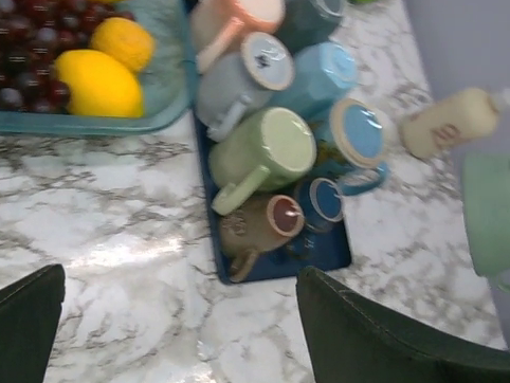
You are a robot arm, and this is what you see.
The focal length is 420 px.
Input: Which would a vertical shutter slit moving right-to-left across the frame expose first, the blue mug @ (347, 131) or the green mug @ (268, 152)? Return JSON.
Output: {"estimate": "the blue mug"}
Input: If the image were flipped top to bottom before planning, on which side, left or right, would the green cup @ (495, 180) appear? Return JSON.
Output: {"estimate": "right"}
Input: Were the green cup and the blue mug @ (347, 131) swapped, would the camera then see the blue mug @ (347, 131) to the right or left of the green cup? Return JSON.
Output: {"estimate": "right"}
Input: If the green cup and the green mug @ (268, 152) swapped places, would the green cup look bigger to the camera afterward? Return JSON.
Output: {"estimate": "no"}
